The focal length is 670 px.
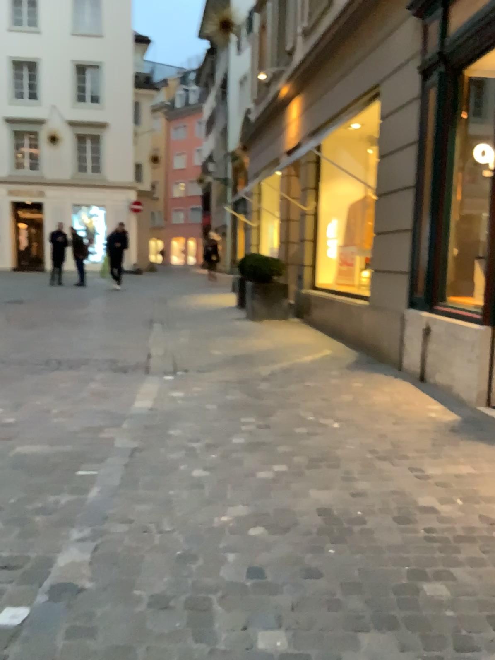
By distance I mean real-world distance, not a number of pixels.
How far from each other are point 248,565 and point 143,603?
0.46 metres

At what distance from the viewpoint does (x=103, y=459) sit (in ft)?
12.0

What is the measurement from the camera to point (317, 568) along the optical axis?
2.50m

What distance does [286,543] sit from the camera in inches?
106

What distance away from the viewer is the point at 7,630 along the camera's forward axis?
2.03 meters

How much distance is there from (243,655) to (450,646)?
2.10 feet

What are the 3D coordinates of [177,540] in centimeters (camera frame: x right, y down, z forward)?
(-28, 86, 270)

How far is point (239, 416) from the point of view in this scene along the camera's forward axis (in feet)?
15.2

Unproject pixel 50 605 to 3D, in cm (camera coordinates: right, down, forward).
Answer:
(-65, 90, 217)

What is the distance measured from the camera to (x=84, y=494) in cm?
315

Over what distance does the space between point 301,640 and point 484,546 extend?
1020 mm

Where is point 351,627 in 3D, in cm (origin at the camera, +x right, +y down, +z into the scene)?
(33, 95, 212)

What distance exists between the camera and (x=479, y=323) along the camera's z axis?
498 cm

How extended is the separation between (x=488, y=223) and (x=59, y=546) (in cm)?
371

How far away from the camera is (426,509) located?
3.06m

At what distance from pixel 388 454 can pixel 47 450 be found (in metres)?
1.96

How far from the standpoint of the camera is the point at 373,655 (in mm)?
1974
